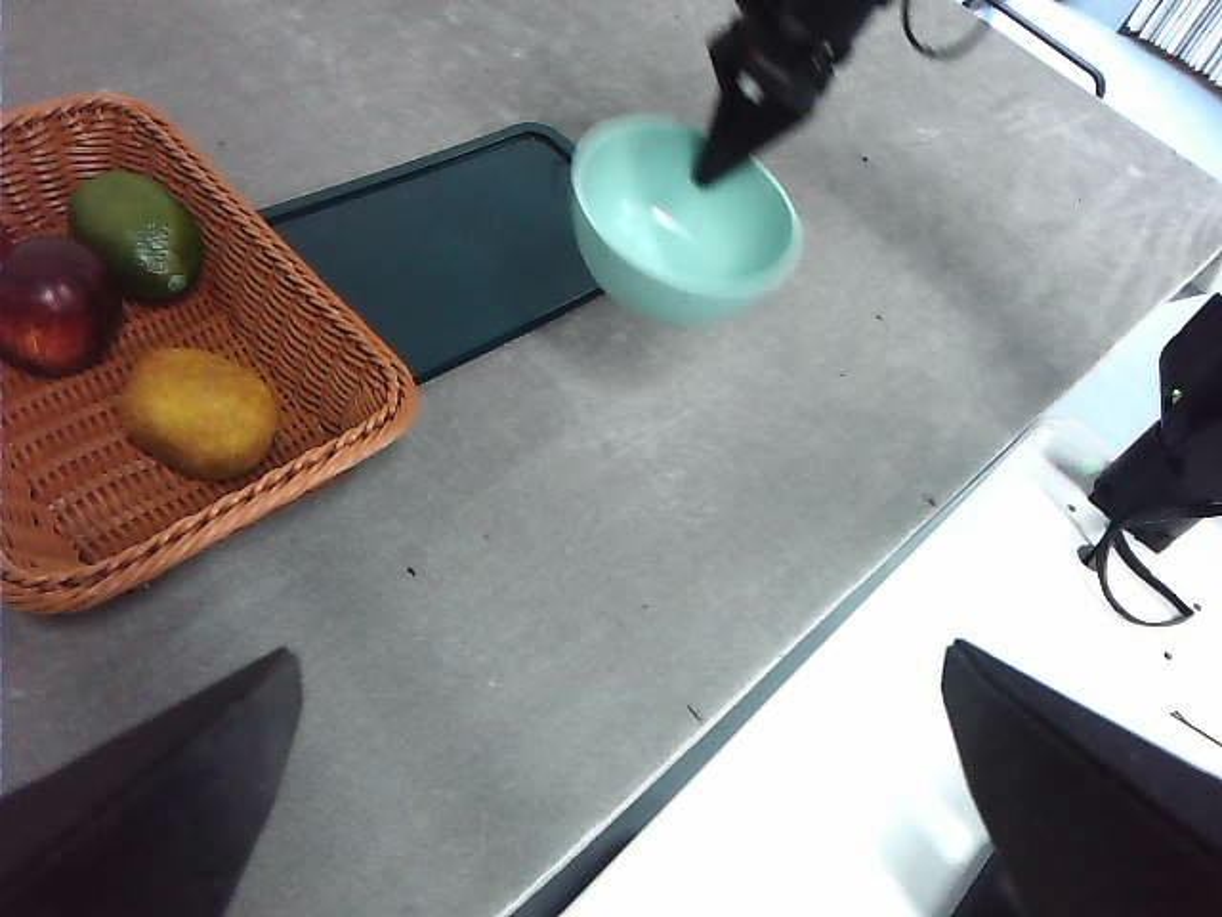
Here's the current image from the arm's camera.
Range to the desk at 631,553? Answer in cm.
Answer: The camera is 47.4 centimetres from the desk at 631,553.
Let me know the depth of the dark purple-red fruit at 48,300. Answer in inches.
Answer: Depth: 16.1 inches.
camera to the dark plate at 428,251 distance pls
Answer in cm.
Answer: It's roughly 56.8 centimetres from the lens.
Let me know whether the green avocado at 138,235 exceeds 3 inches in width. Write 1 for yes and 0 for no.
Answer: 0
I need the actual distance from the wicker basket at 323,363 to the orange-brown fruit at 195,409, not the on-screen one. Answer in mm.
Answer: approx 71 millimetres
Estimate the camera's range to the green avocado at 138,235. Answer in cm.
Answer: Looks like 44.8 centimetres.
